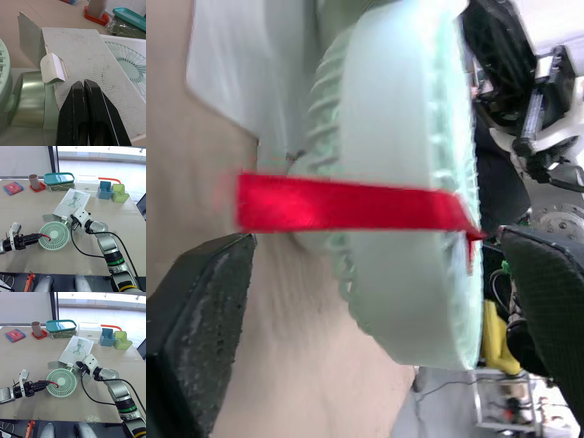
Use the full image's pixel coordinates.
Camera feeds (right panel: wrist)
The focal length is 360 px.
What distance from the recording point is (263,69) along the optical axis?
6.61 inches

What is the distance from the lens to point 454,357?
10.5cm

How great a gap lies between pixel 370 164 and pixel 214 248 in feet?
0.14

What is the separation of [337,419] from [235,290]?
0.13 m

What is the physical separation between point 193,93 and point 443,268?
4.16 inches

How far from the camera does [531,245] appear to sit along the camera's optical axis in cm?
8.5

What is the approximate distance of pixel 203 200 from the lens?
0.404 feet

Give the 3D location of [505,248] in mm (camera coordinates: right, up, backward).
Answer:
(37, -8, -96)

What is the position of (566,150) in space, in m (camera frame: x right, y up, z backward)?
(0.145, 0.049, -0.257)

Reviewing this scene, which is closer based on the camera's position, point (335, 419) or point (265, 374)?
point (265, 374)

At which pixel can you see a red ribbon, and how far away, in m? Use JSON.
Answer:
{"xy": [341, 203], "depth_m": 0.079}

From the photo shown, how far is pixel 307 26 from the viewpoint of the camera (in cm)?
21.4

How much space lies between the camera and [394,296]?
9.6 cm

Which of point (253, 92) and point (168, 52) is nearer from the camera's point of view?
point (168, 52)

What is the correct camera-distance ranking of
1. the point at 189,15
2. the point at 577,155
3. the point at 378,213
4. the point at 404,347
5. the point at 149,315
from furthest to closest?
the point at 577,155 > the point at 189,15 > the point at 404,347 > the point at 378,213 > the point at 149,315

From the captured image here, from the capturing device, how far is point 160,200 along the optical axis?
10.7 centimetres

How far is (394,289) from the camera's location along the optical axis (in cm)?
9.5

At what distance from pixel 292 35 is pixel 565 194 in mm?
234
